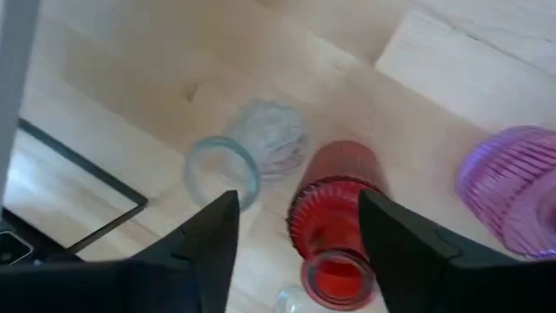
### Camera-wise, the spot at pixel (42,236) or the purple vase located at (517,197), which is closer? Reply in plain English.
The purple vase located at (517,197), by the look of it.

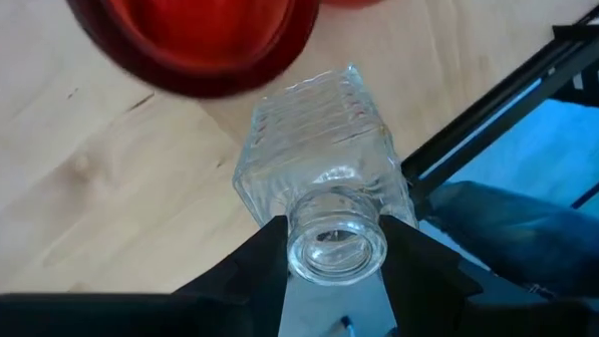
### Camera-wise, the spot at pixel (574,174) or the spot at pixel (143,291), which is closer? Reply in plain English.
The spot at pixel (143,291), by the look of it.

